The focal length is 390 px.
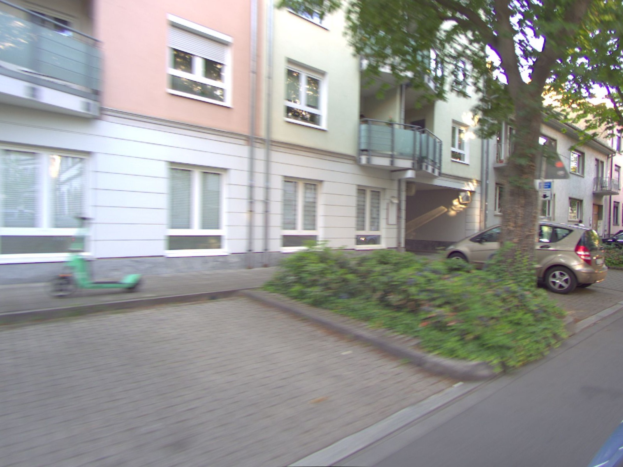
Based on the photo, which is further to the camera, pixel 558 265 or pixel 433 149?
pixel 433 149

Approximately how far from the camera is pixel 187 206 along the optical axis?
896 centimetres

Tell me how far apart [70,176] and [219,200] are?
308 cm

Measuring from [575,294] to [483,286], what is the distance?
4347 millimetres

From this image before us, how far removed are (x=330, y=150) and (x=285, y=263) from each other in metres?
5.34

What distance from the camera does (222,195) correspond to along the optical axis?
9393 millimetres

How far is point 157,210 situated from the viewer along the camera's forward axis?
829cm

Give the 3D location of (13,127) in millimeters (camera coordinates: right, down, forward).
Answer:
(-5081, -1746, 6765)

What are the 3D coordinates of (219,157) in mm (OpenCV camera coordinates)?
(-2156, -1734, 9148)

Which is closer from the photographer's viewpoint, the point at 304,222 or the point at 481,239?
the point at 481,239

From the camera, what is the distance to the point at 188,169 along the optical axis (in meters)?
8.94

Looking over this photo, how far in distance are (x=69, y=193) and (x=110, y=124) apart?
4.92ft

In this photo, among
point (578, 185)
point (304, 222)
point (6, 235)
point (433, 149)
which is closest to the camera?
point (6, 235)

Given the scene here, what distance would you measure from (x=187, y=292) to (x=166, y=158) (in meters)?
3.37

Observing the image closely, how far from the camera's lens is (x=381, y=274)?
5617 millimetres

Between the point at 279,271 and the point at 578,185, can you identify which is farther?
the point at 578,185

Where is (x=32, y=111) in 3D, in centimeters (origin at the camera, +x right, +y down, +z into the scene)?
(-487, -206, 693)

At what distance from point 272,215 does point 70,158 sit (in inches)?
178

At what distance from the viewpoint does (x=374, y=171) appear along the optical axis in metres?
12.5

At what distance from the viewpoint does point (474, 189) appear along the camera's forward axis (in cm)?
1693

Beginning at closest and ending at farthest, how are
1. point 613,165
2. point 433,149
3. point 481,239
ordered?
point 481,239, point 433,149, point 613,165

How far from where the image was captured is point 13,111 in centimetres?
676

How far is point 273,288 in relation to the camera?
686 centimetres
